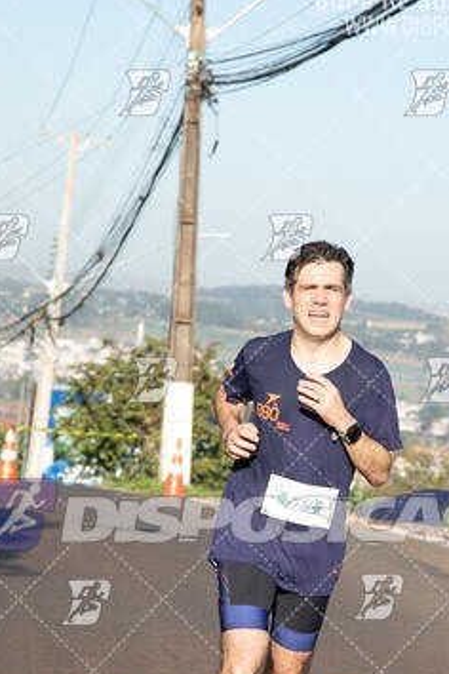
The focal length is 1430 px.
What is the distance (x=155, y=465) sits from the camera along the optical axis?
124 ft

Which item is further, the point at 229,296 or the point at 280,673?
the point at 229,296

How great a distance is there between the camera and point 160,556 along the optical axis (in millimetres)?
15402

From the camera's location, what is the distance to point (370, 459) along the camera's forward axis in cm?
509

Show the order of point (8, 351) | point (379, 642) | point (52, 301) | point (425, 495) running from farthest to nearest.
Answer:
point (8, 351) → point (52, 301) → point (425, 495) → point (379, 642)

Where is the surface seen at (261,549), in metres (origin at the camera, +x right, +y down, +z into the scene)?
(0.13, 0.77, 5.15)

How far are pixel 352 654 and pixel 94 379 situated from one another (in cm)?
4040

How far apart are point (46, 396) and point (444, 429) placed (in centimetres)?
1266

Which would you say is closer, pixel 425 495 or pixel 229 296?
pixel 425 495

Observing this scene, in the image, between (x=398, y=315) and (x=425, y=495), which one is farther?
(x=398, y=315)

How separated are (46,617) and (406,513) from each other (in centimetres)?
1414

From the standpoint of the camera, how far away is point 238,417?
5.49m

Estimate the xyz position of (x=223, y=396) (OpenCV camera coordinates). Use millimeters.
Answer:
(-4, 233, 5547)

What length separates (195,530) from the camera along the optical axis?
19510 mm

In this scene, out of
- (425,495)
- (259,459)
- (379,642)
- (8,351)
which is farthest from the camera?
(8,351)

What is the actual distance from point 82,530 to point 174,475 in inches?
321

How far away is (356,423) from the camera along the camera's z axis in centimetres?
503

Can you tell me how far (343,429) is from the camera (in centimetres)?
497

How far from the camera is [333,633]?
10790 millimetres

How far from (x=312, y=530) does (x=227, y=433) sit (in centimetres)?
49

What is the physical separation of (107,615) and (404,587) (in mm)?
4257

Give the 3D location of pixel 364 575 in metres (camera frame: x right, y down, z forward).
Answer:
(1.48, 2.52, 14.94)

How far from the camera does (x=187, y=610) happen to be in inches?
453
